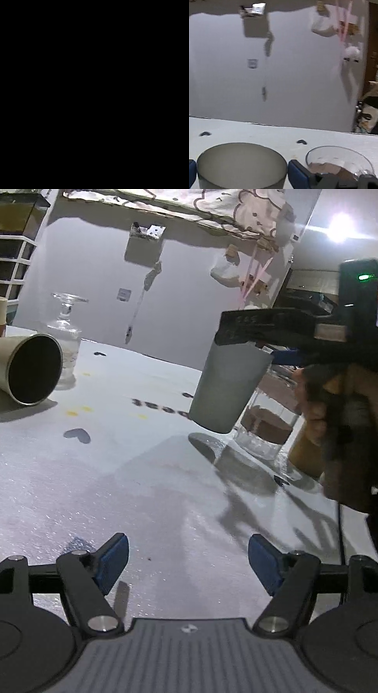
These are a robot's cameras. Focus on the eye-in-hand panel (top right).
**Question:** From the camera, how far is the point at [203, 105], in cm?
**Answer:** 119 cm

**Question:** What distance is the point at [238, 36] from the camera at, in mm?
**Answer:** 1111 mm

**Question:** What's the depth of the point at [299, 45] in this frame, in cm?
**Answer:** 112 cm

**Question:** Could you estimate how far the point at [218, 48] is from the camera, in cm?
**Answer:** 113 cm

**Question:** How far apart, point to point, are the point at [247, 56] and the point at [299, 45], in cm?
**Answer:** 31 cm

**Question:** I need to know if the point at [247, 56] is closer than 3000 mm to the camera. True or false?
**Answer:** true

